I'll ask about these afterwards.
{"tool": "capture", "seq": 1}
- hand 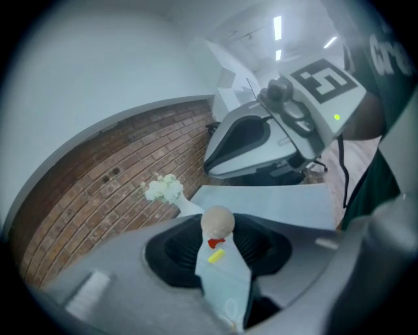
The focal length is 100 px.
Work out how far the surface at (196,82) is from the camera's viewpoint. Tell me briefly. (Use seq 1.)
72.9 cm from the camera.
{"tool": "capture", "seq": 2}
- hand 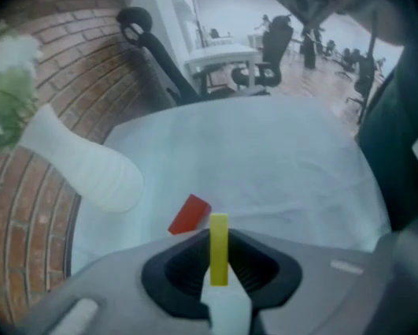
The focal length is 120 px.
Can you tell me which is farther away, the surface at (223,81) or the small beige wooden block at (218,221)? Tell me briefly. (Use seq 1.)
Farther: the surface at (223,81)
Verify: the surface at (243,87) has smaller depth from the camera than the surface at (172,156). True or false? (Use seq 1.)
False.
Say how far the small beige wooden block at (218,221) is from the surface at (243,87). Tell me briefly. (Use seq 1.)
Close to 230.4 cm.
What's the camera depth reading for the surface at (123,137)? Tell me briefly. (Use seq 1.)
Somewhere near 44.0 cm.
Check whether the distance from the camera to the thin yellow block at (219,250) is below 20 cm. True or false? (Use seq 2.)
True.
